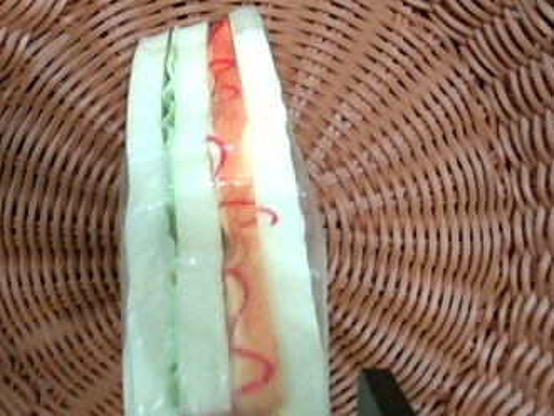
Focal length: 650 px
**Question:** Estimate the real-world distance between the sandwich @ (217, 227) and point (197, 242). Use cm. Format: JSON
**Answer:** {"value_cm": 0.7}

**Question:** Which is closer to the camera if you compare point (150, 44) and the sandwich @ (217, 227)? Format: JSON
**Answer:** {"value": "sandwich @ (217, 227)"}

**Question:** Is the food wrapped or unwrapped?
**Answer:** Wrapped in clear plastic

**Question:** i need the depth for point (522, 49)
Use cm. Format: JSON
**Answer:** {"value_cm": 23.6}

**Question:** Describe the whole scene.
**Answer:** A sandwich with white bread, a green layer and an orange layer lies on a brown woven wicker surface. Red squiggles run along its orange side. A small part of something dark shows at the bottom edge, to the right of the sandwich.

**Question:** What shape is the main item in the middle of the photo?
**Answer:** It is a long wedge that narrows toward the top of the photo.

